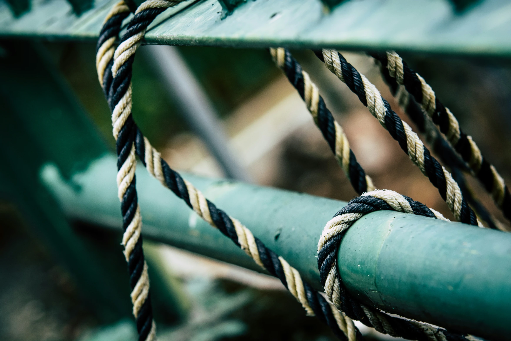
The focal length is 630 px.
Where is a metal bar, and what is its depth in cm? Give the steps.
Pixel: (194, 105)
Endpoints: (156, 45), (244, 181)
Size in the image = sqrt((244 - 156)^2 + (181 - 45)^2) = 162 px
True size: about 14.0 cm
Distance from the camera = focal length * true size / size in the image = 630 * 14.0 / 162 = 54.4 cm
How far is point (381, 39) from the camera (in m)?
0.192
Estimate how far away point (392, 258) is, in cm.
21.1
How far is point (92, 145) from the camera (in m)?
0.344
